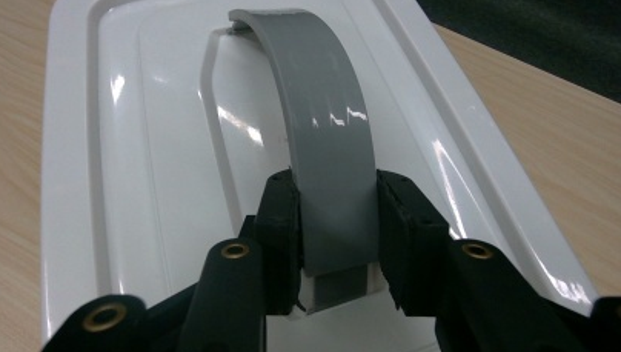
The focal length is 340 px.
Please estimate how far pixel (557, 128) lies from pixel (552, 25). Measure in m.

1.375 metres.

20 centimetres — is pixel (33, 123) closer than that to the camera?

No.

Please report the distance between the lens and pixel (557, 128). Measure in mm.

306 millimetres.

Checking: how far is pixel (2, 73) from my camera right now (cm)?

29.3 centimetres.

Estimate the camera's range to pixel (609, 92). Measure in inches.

46.9 inches.

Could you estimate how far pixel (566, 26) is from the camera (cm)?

132.4 centimetres.

